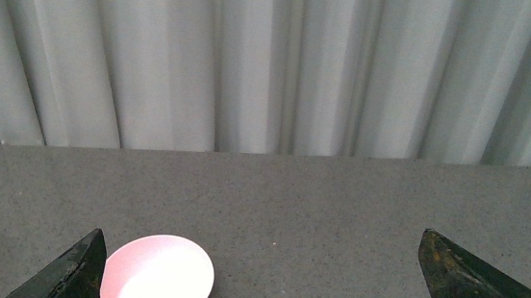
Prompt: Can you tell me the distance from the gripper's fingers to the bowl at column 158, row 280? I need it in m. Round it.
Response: Approx. 0.38 m.

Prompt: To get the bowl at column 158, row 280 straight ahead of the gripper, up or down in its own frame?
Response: Down.

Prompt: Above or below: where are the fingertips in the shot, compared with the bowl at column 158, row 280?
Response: Above.

